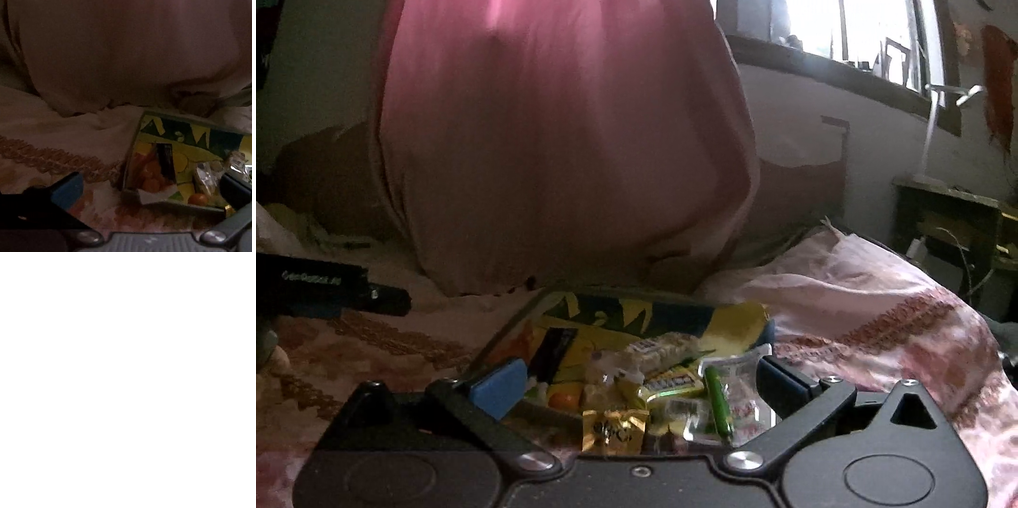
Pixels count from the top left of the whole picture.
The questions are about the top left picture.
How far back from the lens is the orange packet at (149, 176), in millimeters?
360
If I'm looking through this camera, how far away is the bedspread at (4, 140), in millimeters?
370
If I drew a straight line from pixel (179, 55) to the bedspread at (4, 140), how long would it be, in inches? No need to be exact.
20
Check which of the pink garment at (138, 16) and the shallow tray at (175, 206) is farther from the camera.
pink garment
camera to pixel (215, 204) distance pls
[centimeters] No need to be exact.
34
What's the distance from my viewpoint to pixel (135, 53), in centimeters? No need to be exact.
62
